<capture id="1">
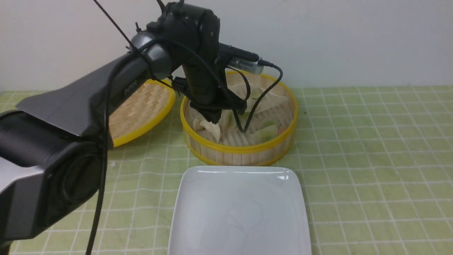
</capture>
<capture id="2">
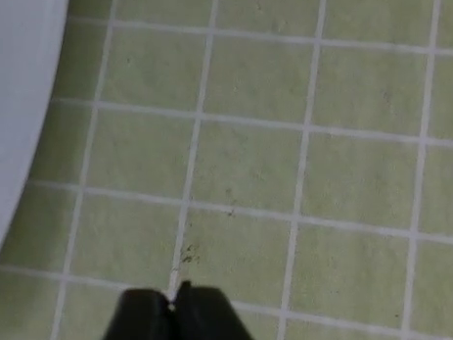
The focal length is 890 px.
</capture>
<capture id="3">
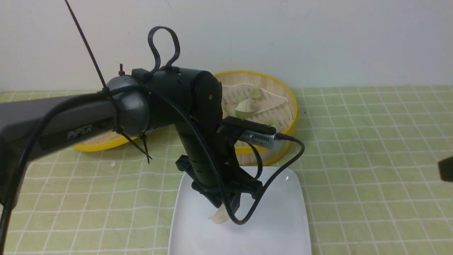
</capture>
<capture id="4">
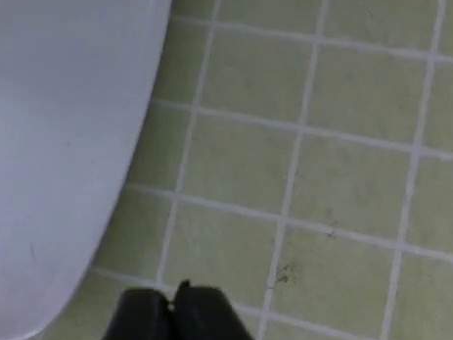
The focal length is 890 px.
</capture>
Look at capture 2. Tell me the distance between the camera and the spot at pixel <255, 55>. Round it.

Looking through the camera, the spot at pixel <255, 55> is about 15 inches away.

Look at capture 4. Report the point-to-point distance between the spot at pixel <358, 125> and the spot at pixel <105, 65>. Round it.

In the real scene, the spot at pixel <358, 125> and the spot at pixel <105, 65> are separated by 4 inches, point to point.

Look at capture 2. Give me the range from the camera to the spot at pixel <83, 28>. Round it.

The spot at pixel <83, 28> has a depth from the camera of 16 inches.

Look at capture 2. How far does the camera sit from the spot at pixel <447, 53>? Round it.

Seen from the camera, the spot at pixel <447, 53> lies at a depth of 15 inches.

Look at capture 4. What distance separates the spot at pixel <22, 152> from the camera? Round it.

The camera is separated from the spot at pixel <22, 152> by 16 inches.

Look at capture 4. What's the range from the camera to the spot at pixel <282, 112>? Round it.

The camera sees the spot at pixel <282, 112> at a depth of 15 inches.

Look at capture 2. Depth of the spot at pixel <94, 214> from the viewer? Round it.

The range from the camera to the spot at pixel <94, 214> is 15 inches.

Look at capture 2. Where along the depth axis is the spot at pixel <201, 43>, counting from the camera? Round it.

The depth at the spot at pixel <201, 43> is 15 inches.

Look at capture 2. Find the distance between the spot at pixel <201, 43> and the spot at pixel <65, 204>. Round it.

Measured in 3D, the distance from the spot at pixel <201, 43> to the spot at pixel <65, 204> is 4 inches.

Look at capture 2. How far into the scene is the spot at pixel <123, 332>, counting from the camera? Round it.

As far as I can tell, the spot at pixel <123, 332> is 4 inches from the camera.

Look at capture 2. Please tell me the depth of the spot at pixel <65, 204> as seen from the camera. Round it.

Measured from the camera, the spot at pixel <65, 204> is 15 inches away.

